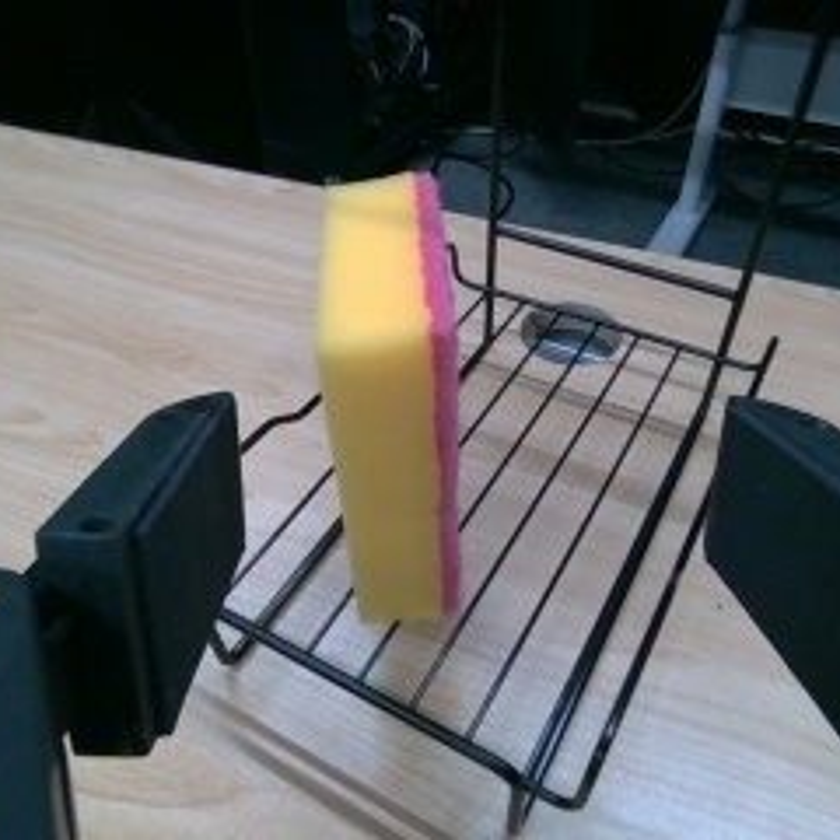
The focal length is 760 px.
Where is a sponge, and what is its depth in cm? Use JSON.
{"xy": [386, 334], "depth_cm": 15.5}
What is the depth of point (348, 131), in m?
1.49
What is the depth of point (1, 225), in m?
0.49
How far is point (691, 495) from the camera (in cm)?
30.2
